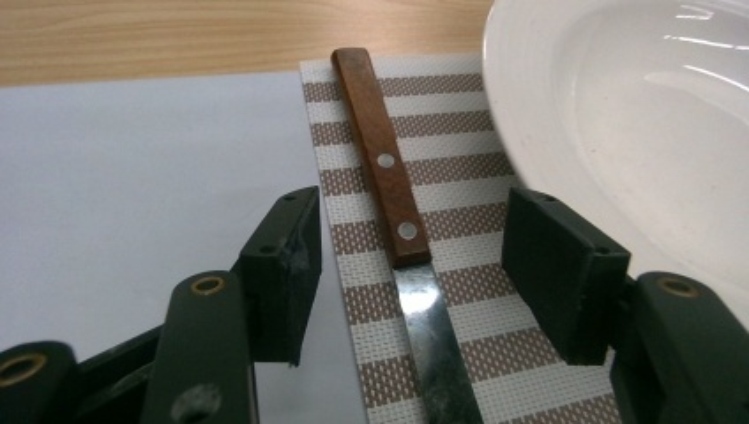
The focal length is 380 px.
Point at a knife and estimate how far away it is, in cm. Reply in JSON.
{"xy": [389, 189], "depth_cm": 12.8}
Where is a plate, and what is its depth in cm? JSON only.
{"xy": [619, 133], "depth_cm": 15.7}
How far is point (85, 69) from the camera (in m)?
0.179
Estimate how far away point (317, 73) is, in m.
0.166
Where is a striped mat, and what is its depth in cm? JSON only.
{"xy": [460, 142], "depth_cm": 15.5}
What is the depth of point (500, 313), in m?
0.122
